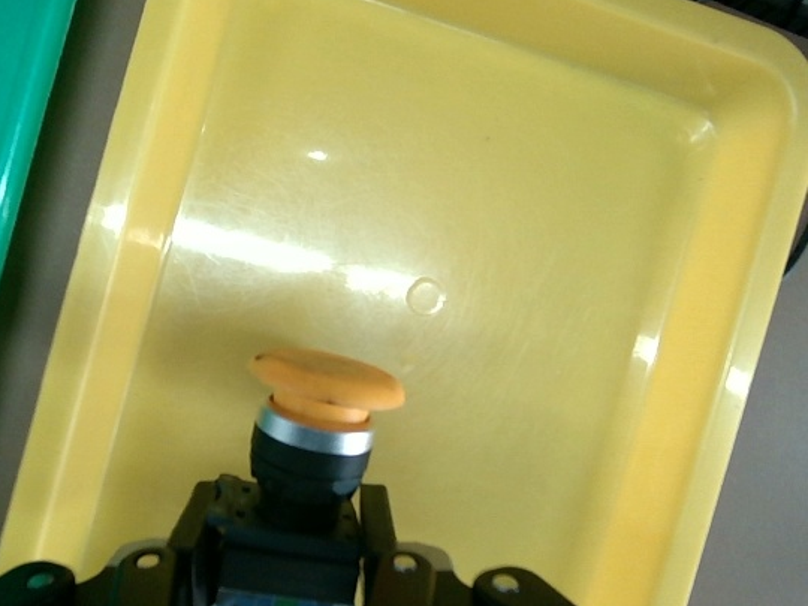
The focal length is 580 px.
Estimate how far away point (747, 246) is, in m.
0.233
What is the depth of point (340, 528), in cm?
13.5
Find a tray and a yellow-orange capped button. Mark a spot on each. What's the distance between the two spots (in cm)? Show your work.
Tray: at (522, 174), depth ≈ 24.7 cm
Yellow-orange capped button: at (323, 382), depth ≈ 13.3 cm
Offset across the image ≈ 11.2 cm
Depth offset = 24.7 − 13.3 = 11.4 cm
Straight-line distance = √(offset across the image² + depth offset²) = √(11.2² + 11.4²) = 16.0 cm
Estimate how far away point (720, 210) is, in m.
0.246
